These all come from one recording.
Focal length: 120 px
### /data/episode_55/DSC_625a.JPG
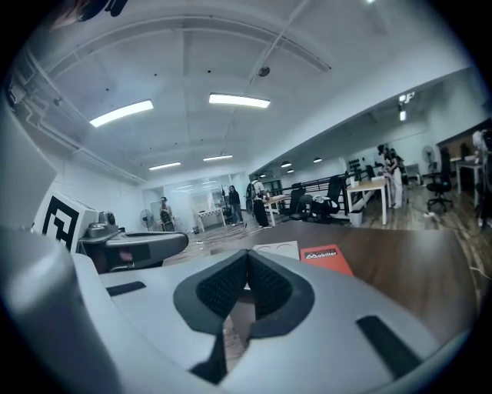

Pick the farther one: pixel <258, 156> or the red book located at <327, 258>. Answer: pixel <258, 156>
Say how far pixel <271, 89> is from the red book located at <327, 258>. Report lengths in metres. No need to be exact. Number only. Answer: 3.5
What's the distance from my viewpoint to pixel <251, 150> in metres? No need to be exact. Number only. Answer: 5.1
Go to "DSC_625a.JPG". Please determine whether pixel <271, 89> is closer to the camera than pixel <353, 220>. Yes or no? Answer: No
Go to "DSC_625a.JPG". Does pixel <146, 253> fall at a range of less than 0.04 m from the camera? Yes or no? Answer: No
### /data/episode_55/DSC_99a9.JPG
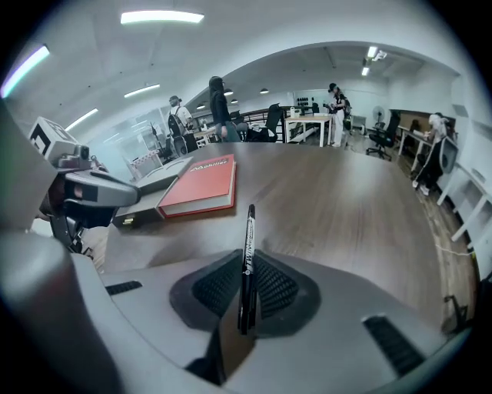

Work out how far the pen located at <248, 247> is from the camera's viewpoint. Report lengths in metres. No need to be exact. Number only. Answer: 0.1
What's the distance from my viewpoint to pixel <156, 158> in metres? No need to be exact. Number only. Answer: 3.5
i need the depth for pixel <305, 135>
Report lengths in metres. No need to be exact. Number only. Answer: 3.0
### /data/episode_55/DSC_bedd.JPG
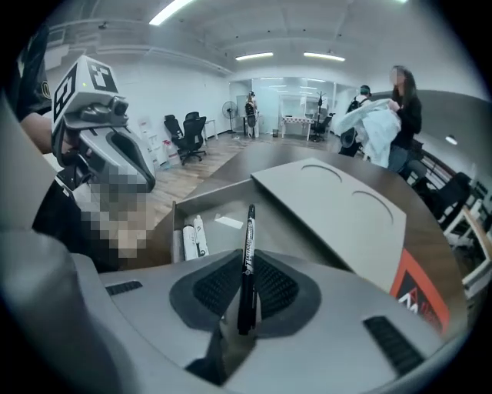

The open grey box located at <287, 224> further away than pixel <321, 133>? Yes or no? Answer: No
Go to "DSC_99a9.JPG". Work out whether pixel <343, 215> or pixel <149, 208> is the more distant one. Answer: pixel <149, 208>
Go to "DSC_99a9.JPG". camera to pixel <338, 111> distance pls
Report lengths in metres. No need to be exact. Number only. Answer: 1.9
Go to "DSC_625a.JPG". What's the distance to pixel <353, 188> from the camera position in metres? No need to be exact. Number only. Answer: 1.8
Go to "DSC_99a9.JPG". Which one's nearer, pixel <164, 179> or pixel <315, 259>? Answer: pixel <315, 259>
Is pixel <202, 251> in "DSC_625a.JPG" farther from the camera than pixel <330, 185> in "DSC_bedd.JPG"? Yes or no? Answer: Yes
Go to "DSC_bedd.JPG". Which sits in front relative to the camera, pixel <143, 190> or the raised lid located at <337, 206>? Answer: pixel <143, 190>
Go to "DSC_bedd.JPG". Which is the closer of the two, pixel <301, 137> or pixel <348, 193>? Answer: pixel <348, 193>
